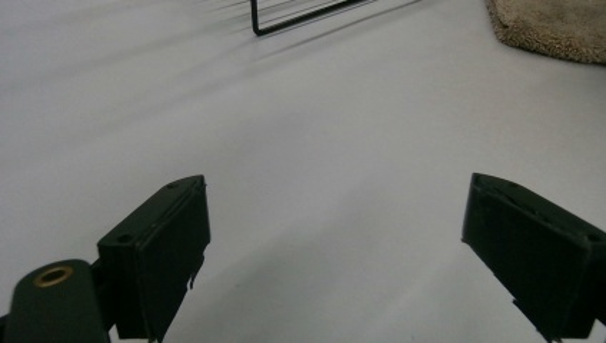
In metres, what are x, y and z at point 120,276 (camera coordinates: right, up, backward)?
(-0.037, -0.021, -0.063)

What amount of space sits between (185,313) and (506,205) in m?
0.116

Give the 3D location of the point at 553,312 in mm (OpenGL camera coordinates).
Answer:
(53, -30, -66)

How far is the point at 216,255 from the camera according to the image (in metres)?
0.135

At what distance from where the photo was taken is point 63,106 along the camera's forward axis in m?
0.179

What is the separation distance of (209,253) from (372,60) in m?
0.177

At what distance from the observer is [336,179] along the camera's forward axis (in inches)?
6.46

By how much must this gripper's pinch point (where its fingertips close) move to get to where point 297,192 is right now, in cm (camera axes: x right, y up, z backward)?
(-1.2, -0.3, -4.4)

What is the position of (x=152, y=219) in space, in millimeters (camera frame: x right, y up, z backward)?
(-34, -11, -70)

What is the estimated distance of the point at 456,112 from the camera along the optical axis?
0.203 meters

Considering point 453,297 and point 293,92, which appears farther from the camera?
point 293,92

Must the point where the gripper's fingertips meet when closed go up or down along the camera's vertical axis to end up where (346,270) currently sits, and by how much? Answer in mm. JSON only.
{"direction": "down", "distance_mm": 36}

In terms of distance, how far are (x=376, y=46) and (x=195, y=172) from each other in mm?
170

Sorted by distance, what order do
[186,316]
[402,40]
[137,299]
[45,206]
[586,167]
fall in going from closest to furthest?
[137,299] → [186,316] → [45,206] → [586,167] → [402,40]

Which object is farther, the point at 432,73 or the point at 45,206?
the point at 432,73

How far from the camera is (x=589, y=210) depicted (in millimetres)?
164

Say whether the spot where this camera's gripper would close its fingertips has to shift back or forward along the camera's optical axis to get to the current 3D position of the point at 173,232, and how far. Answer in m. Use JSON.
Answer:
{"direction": "back", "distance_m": 0.039}

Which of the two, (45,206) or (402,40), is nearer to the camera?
(45,206)

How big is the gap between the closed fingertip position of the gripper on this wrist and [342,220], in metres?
0.040

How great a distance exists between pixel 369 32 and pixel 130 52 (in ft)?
0.592

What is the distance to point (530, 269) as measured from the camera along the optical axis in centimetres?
7.0

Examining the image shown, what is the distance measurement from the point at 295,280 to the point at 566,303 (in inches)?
3.59

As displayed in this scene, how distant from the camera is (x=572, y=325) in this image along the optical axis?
6.3 centimetres

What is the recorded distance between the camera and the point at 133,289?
6.3cm

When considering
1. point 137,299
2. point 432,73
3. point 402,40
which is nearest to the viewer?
point 137,299

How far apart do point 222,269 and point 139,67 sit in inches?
5.96

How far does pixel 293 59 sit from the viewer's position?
0.223 m
